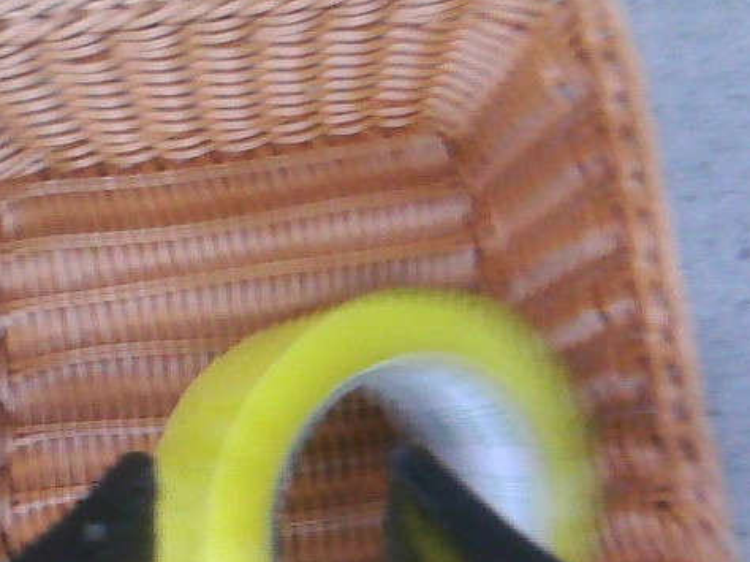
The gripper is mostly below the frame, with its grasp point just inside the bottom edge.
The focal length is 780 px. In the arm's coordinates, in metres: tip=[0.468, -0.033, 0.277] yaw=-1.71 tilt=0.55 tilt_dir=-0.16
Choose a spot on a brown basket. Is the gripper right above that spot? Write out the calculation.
Brown basket: pixel (81, 186)
Where the gripper would land: (252, 517)
Offset right in the image ~ -0.062 m
Offset up in the image ~ 0.108 m
Image right, in the arm's axes = (cos(yaw), sin(yaw)) = (cos(-1.71), sin(-1.71)) = (-0.139, -0.990)
Image up, in the arm's axes = (-sin(yaw), cos(yaw)) = (0.990, -0.139)
Move = offset right * image right + offset up * image up = -0.062 * (-0.139, -0.990) + 0.108 * (0.990, -0.139) = (0.116, 0.046) m
Target = tip + move = (0.468, -0.033) + (0.116, 0.046) = (0.584, 0.013) m
Length of the move = sqrt(0.116**2 + 0.046**2) = 0.125 m
Lined up (within 0.02 m)? 0.125 >= 0.02, so no
